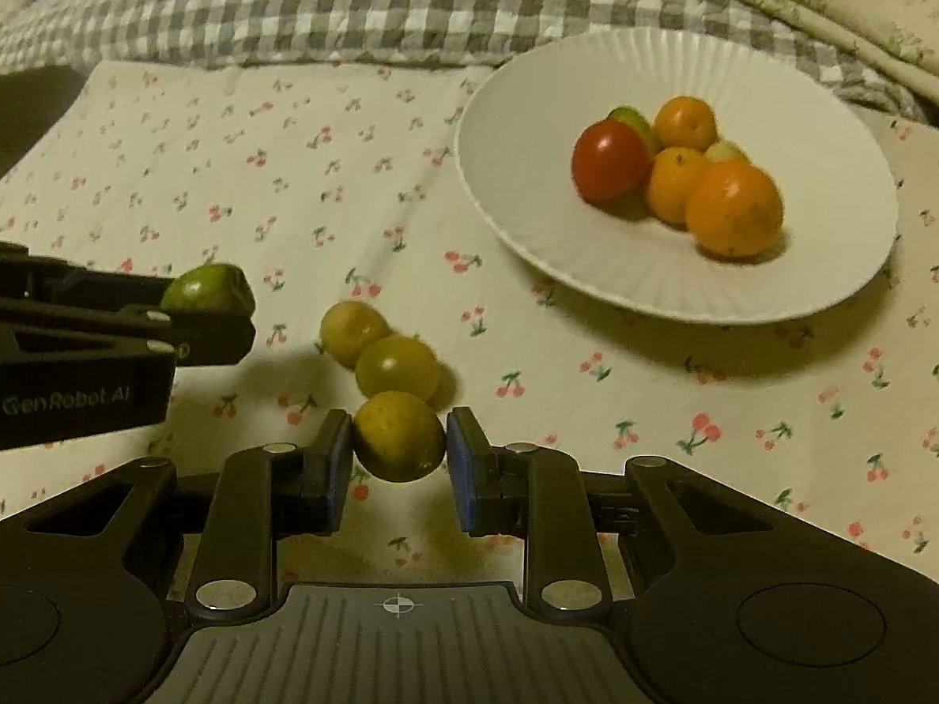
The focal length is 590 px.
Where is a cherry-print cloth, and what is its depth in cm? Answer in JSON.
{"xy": [880, 417], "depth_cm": 17.2}
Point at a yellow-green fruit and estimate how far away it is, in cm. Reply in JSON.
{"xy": [397, 431], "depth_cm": 13.1}
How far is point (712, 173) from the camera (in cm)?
21.3
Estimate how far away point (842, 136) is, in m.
0.231
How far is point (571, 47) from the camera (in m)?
0.307
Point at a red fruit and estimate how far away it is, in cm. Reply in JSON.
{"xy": [612, 156], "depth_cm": 24.3}
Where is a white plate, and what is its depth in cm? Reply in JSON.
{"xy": [519, 128], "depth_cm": 28.3}
